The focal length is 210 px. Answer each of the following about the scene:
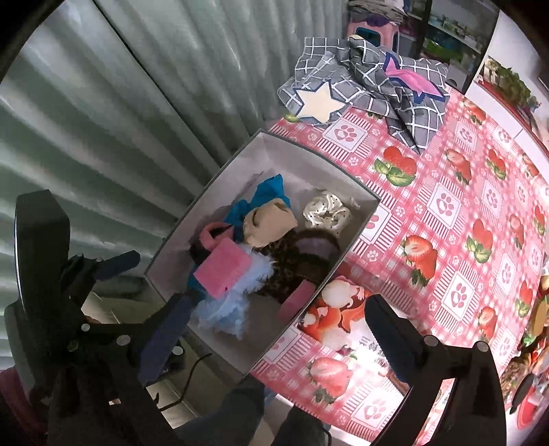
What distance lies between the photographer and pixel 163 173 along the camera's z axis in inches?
27.27

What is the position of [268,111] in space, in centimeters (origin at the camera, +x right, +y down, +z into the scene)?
(-4.5, -64.9, 98.3)

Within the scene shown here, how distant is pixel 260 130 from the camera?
0.969ft

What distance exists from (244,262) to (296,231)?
4.82 inches

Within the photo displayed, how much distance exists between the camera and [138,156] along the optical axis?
0.552m

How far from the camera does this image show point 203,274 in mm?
256

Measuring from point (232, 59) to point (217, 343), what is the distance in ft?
2.850

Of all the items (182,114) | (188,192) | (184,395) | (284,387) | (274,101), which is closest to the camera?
(284,387)

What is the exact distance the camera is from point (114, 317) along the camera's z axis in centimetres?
51.8

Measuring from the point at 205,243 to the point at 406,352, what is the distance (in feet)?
0.863

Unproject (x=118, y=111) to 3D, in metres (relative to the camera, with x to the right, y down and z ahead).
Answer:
(-0.445, -0.345, 0.395)

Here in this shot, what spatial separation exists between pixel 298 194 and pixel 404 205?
19.5 cm

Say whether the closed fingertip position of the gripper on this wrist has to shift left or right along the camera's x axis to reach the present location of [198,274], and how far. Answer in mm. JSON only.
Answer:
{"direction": "left", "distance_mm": 103}

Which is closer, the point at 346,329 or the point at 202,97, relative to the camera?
the point at 346,329

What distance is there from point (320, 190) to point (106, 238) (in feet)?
2.476

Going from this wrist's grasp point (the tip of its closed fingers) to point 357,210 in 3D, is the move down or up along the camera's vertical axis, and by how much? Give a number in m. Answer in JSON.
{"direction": "up", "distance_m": 0.073}

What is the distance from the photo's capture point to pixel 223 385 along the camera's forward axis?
2.187 feet

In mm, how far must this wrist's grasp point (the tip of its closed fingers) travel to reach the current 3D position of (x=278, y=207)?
162

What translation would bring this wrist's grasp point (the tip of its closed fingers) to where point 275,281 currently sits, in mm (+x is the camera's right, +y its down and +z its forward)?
(-3, 29, 160)

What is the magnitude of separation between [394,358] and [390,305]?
267mm

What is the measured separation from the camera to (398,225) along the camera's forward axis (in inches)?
12.66

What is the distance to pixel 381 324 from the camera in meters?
0.087

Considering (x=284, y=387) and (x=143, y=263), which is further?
(x=143, y=263)

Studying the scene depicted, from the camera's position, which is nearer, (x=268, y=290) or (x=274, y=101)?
(x=268, y=290)

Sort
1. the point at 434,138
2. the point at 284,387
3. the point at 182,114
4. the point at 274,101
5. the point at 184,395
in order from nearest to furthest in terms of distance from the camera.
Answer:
the point at 284,387, the point at 434,138, the point at 184,395, the point at 182,114, the point at 274,101

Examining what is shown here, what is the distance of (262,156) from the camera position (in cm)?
34.7

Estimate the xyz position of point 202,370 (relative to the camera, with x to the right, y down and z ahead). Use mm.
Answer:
(-292, 537, 672)
